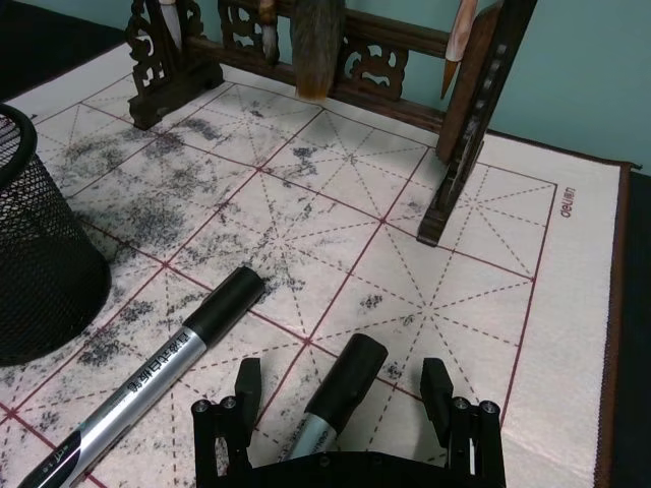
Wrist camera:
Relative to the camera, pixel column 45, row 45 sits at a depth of 16.7 inches.
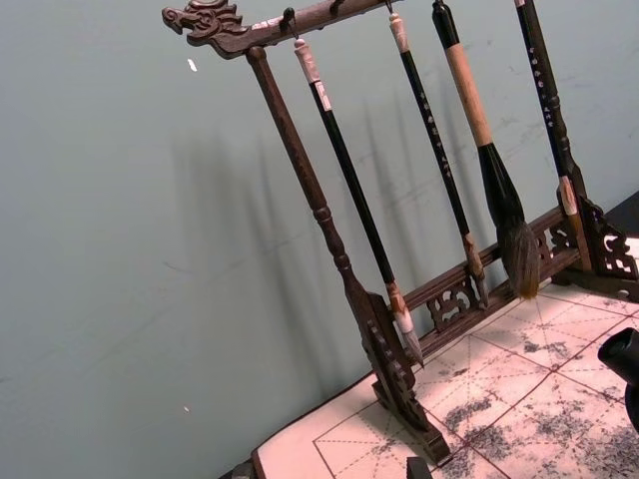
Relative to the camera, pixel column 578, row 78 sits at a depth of 19.6 inches.
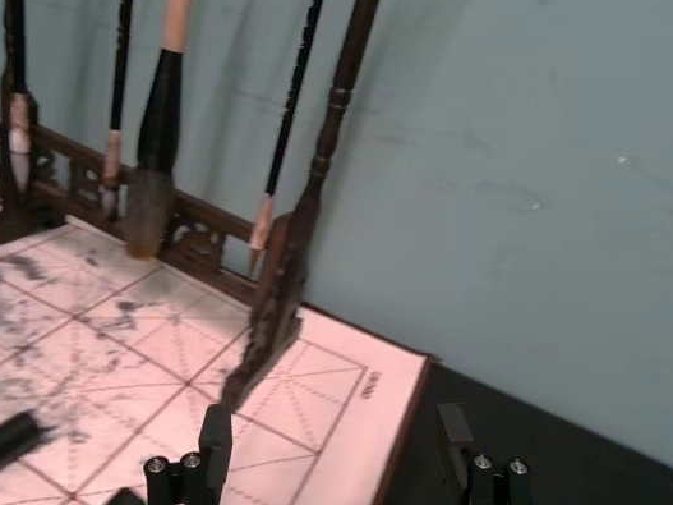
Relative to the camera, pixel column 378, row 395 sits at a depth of 14.7 inches.
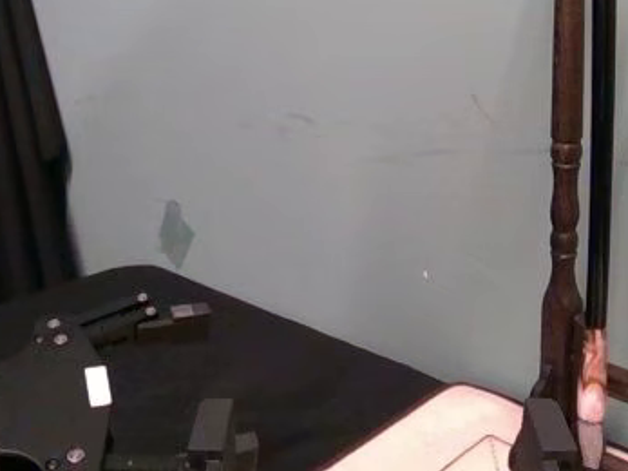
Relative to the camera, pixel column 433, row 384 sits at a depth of 19.9 inches.
